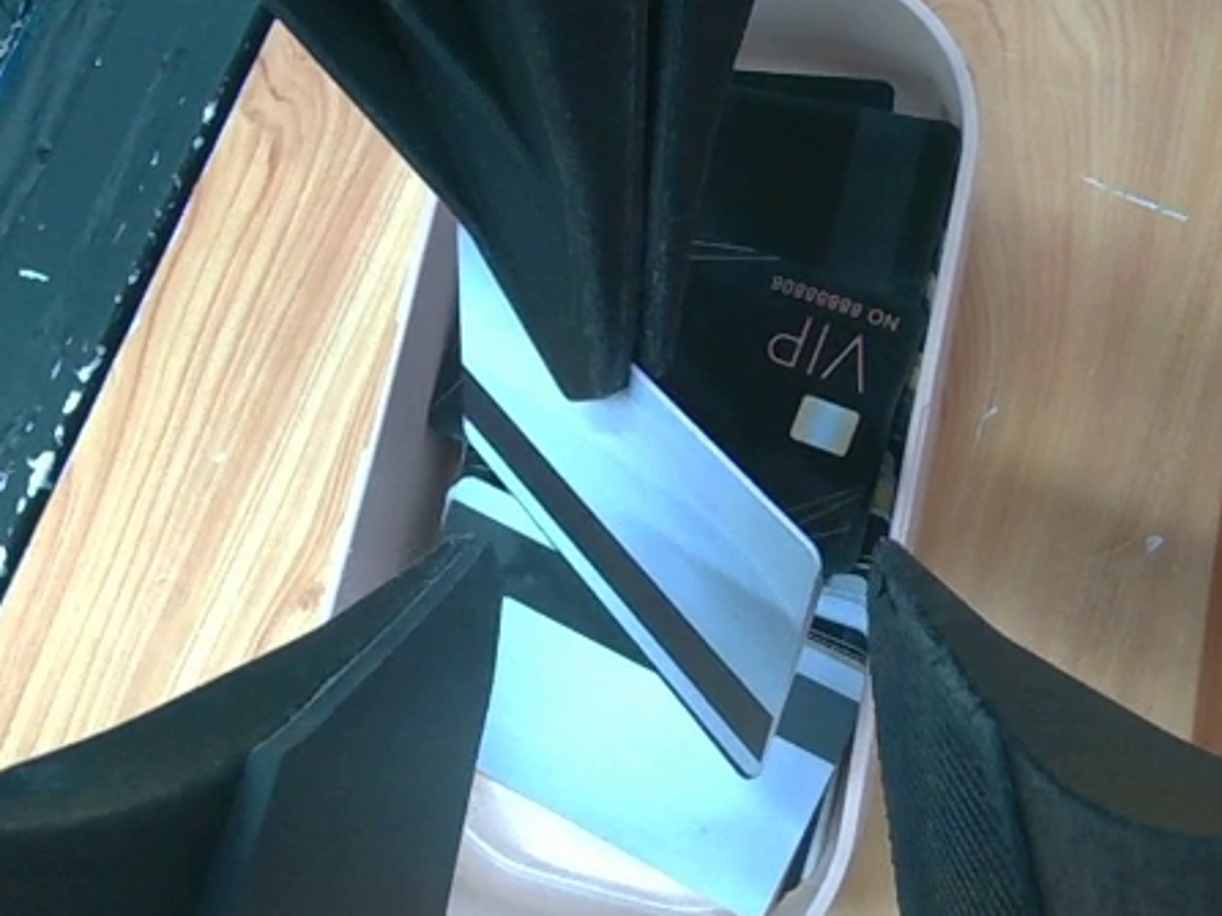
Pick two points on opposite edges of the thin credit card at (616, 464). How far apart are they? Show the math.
Physical size ≈ 8.0 cm
Edges: (460, 274), (794, 680)
Apparent size = √((794 − 460)² + (680 − 274)²) = 526 px
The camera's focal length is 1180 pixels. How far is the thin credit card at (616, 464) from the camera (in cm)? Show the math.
Distance from the camera = focal length × physical size ÷ apparent size = 1180 × 8.0 ÷ 526 = 17.9 cm
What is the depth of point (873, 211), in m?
0.22
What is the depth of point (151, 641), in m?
0.27
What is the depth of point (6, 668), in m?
0.27
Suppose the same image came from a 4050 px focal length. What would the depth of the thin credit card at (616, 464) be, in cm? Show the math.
Distance from the camera = focal length × physical size ÷ apparent size = 4050 × 8.0 ÷ 526 = 61.6 cm
